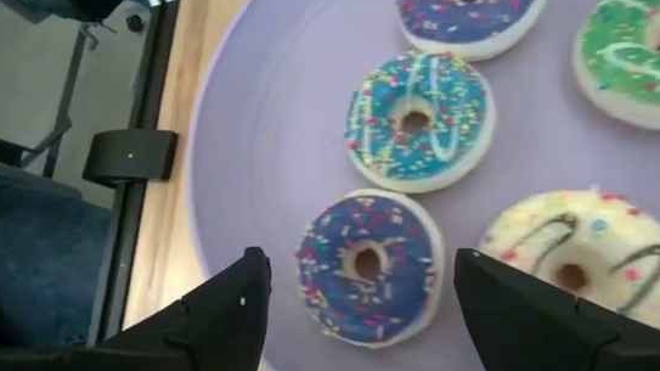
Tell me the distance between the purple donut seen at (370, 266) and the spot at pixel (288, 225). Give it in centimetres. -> Approximately 3.7 cm.
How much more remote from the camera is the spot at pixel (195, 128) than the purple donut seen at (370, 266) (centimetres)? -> Approximately 3.5 cm.
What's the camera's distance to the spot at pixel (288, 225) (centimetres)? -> Approximately 14.2 cm.
